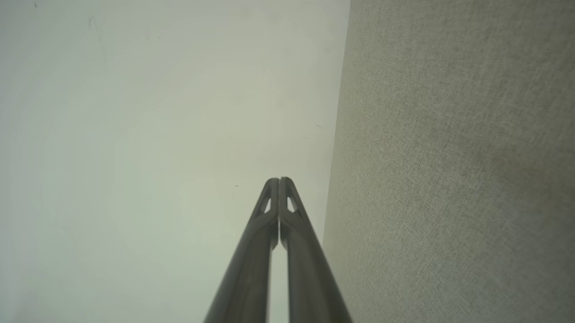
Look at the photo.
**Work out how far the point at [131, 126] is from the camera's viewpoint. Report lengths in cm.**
37.3 cm

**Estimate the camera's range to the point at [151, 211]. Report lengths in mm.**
443 mm

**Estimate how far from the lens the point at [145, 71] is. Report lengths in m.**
0.341 m

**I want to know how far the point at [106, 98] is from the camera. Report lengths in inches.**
13.5 in

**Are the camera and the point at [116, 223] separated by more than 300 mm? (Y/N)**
Y

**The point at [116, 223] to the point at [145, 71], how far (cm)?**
31.5 cm

